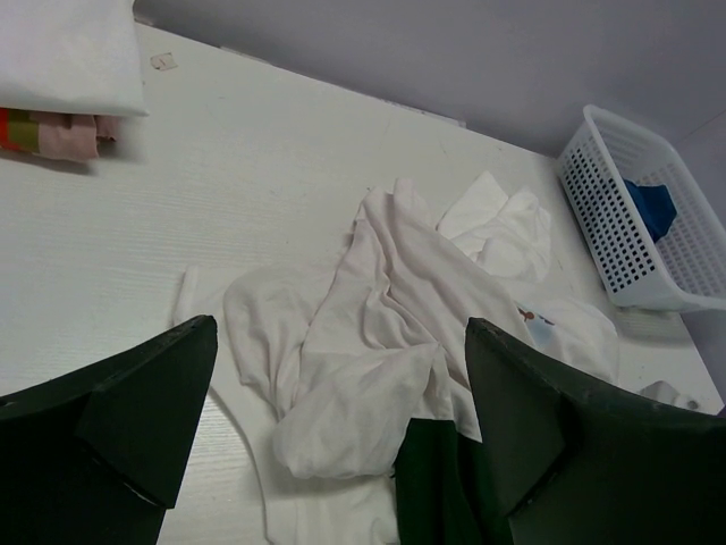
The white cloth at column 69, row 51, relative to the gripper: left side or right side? left
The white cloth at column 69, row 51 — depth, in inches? 13.8
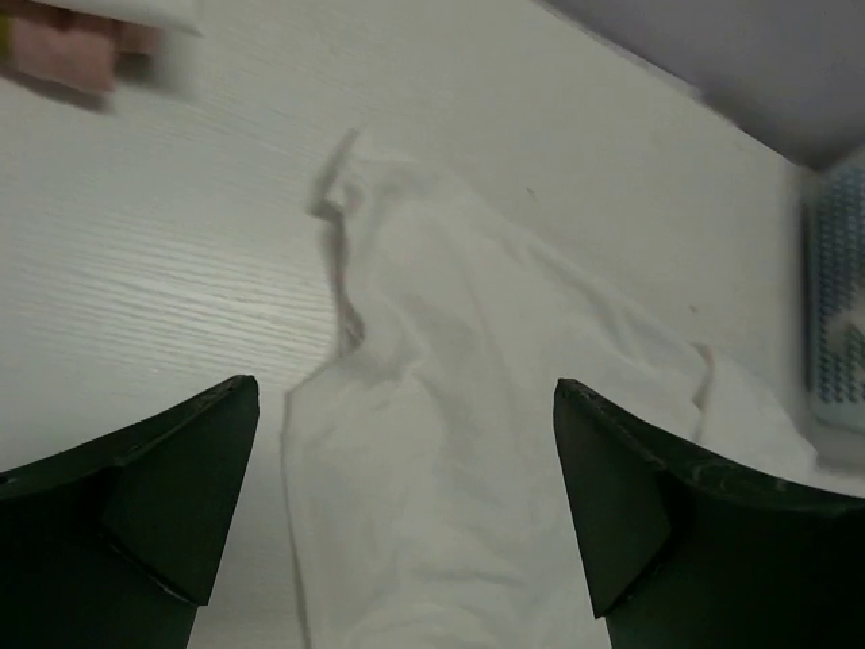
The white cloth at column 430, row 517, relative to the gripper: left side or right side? right
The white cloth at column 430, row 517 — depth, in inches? 12.9
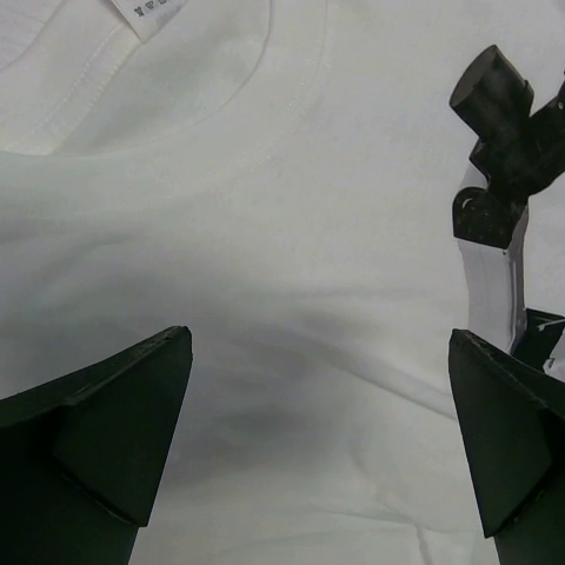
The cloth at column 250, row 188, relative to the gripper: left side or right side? left
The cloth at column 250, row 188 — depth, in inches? 7.3
